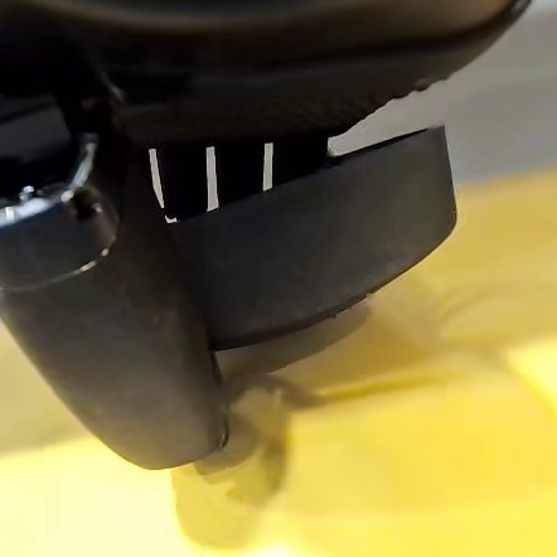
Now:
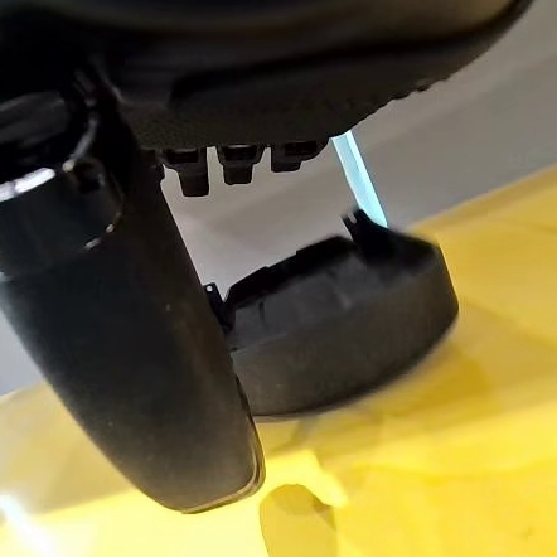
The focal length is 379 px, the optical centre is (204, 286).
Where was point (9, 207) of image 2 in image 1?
on the gripper
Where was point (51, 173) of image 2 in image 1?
moved
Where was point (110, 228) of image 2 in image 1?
on the gripper
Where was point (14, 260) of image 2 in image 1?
on the gripper
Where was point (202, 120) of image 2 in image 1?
on the gripper
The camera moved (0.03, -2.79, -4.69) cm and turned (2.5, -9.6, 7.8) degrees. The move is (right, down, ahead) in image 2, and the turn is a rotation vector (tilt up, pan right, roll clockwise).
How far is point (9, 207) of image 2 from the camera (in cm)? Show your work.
Same point in image 1: it moves with the camera, so can't triangulate
Depth ≈ 5.1 cm
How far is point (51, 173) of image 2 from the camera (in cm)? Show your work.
Same point in image 1: it moved, so can't triangulate
Depth ≈ 5.2 cm
